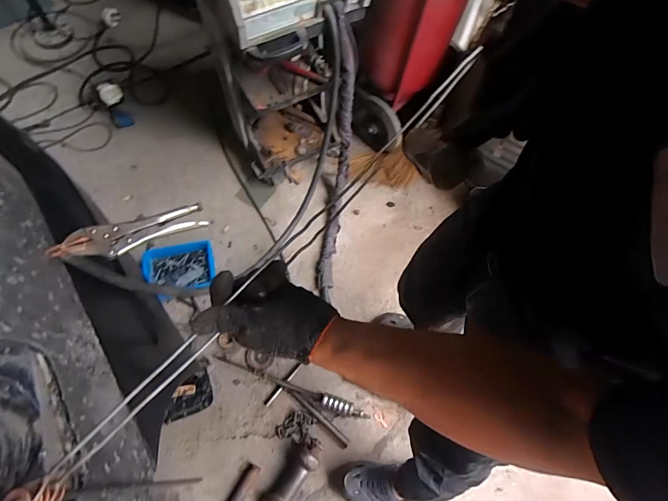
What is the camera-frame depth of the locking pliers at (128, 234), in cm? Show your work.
Edges: (48, 256), (208, 221)
Physical span parallel to the image plane ~ 26.6 cm
Span in pixels = sqrt((208 - 48)**2 + (256 - 221)**2) = 164 px
Focal length ~ 380 px
Depth = focal length * physical span / span in pixels = 380 * 26.6 / 164 = 61.6 cm
